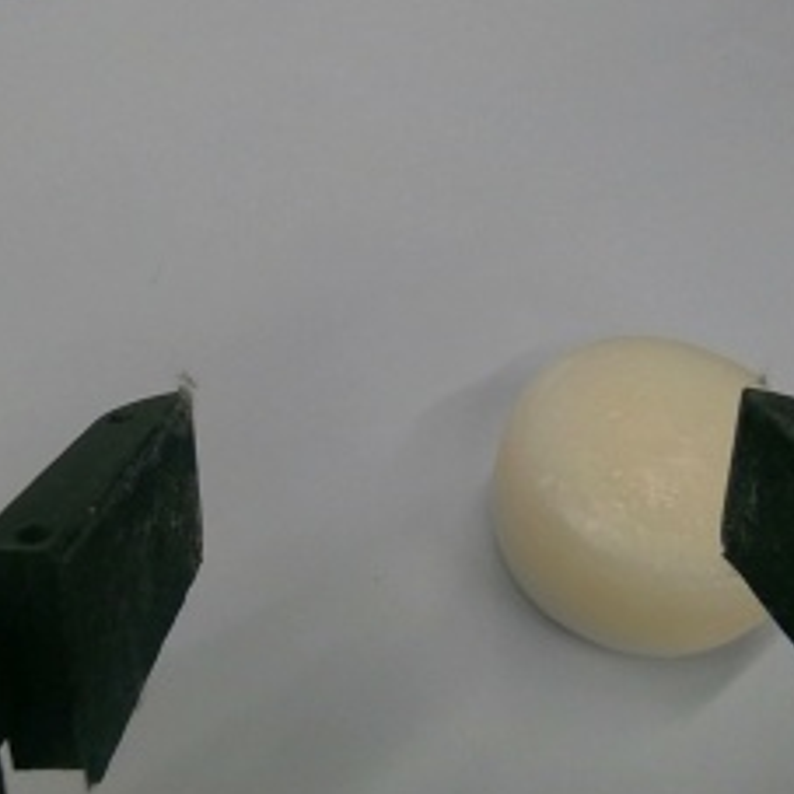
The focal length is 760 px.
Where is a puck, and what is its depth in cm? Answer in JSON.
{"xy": [631, 491], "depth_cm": 14.6}
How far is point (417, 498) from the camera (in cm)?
18.1
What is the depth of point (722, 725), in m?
0.153
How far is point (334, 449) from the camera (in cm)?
18.8
